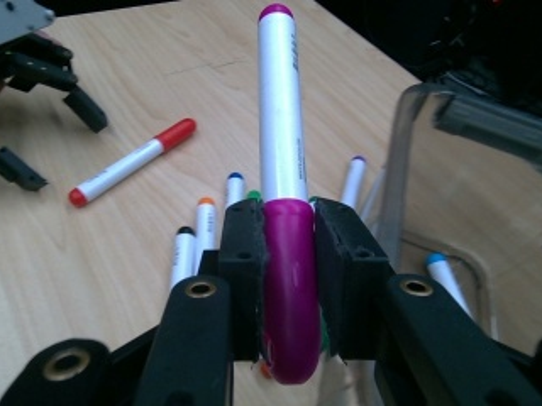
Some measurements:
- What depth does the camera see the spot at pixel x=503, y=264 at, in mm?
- 339 mm.
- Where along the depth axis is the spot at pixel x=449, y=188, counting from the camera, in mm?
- Roughly 311 mm from the viewpoint.
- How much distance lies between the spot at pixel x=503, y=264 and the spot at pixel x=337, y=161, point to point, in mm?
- ~177 mm
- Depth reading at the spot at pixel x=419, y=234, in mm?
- Roughly 341 mm.
